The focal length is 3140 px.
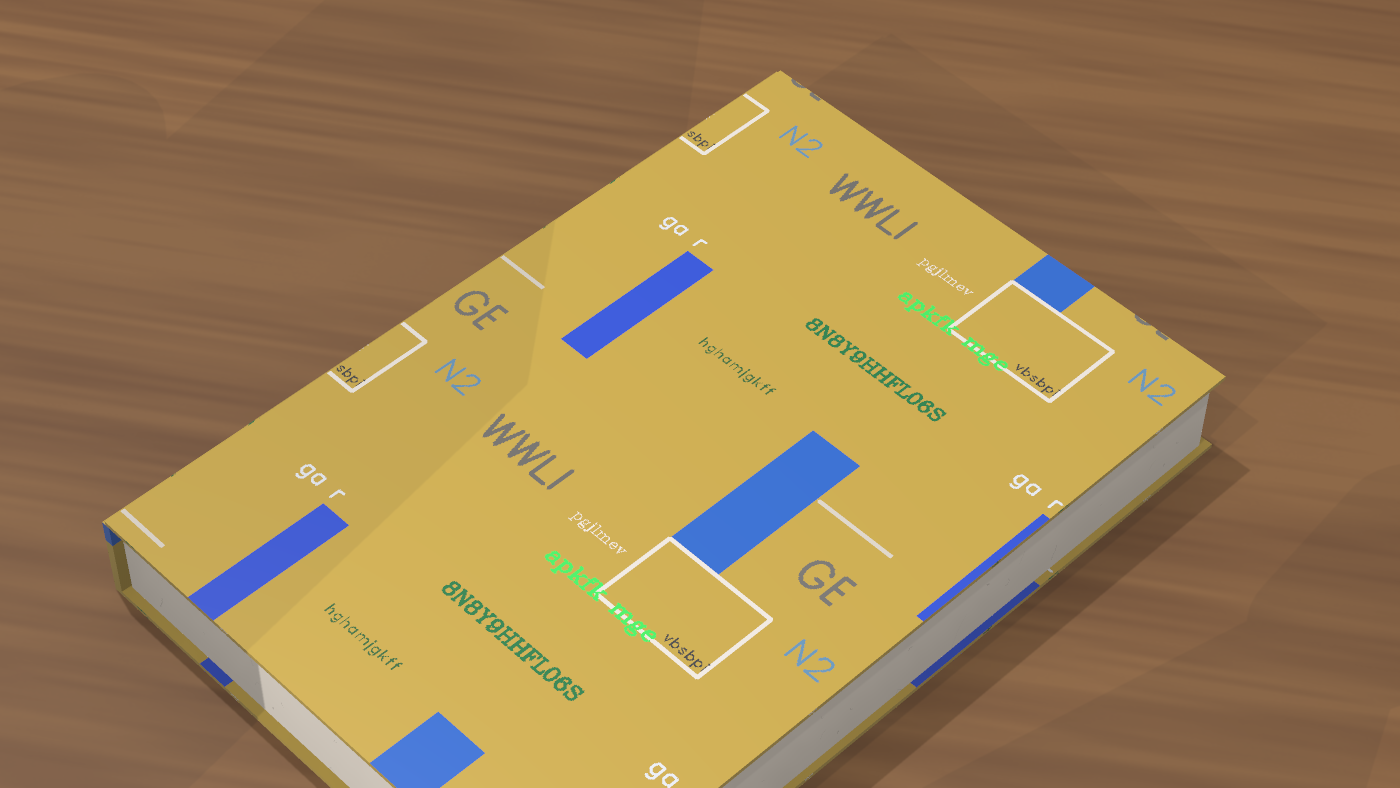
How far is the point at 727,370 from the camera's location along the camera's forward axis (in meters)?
0.581

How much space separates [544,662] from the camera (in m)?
0.536

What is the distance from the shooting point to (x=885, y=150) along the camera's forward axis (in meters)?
0.621

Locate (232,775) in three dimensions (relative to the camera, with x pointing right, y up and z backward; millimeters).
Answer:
(-81, -66, -544)

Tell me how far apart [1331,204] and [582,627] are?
0.196 metres

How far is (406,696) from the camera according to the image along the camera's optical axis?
531 mm

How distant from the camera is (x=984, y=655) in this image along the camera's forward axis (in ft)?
1.847

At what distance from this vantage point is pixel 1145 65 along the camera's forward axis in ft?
2.191

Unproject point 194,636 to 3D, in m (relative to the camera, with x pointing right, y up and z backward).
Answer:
(-0.090, -0.043, -0.559)

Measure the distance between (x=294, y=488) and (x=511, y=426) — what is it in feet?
0.135

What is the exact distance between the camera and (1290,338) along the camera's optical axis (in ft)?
2.019

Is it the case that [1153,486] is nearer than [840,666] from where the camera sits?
No

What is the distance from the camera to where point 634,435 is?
1.871 ft

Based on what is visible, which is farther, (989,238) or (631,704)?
(989,238)

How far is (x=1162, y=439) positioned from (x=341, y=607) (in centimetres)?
15.5

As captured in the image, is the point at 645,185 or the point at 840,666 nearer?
the point at 840,666

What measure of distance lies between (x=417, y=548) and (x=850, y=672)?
3.14 inches
